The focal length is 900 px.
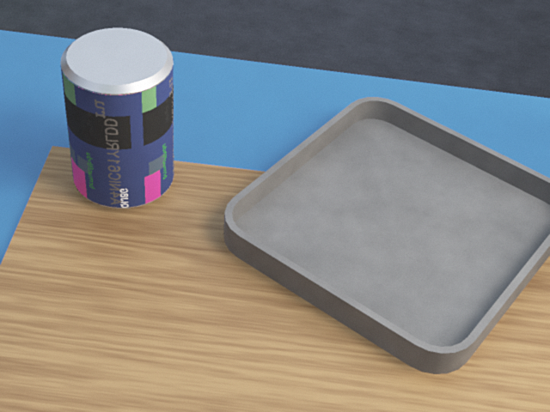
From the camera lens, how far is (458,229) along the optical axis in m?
0.655

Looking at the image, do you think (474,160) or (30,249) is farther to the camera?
(474,160)

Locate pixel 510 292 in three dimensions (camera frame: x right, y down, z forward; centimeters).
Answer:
(15.4, 5.7, 58.9)

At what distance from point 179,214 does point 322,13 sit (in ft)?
5.424

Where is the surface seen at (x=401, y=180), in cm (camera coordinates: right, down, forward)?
(9.7, -1.9, 68.9)

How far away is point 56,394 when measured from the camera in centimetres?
53.3

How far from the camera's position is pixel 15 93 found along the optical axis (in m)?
0.742

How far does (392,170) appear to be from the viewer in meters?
0.697

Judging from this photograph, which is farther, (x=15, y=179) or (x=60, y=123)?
(x=60, y=123)

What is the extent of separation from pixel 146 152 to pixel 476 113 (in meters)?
0.304

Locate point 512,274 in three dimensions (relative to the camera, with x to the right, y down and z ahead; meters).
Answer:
(0.166, 0.048, 0.627)

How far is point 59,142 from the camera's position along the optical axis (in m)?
0.702

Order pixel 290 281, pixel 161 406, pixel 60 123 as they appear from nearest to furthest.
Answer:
pixel 161 406
pixel 290 281
pixel 60 123

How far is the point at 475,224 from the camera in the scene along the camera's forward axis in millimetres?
660

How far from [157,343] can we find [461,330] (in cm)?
19.7

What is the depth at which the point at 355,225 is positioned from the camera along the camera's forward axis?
2.134 ft

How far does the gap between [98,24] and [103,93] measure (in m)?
1.609

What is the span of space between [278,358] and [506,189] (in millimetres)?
243

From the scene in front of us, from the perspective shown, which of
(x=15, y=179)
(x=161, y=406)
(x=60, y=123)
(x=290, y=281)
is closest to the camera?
(x=161, y=406)

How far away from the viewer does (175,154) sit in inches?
27.61

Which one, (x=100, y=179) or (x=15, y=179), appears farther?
(x=15, y=179)

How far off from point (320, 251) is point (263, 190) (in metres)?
0.065

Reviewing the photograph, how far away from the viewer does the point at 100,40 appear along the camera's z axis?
23.94 inches
